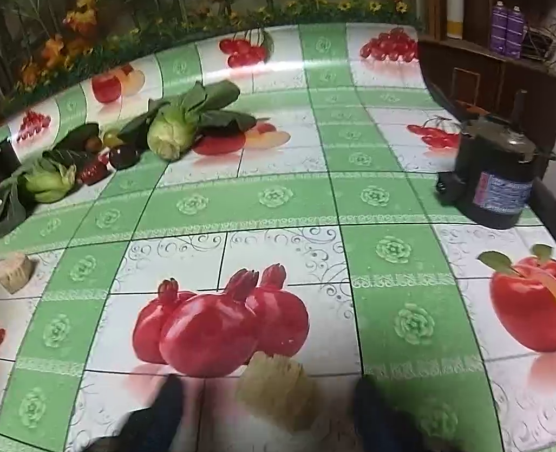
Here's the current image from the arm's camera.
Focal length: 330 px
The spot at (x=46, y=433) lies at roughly 11.0 centimeters from the camera.
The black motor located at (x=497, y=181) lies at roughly 17.1 centimeters from the camera.
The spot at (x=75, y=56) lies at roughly 99.8 centimeters from the camera.
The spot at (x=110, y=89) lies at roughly 43.4 centimeters from the camera.
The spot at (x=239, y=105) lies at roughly 39.0 centimeters from the camera.
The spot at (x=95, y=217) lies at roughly 24.2 centimeters from the camera.
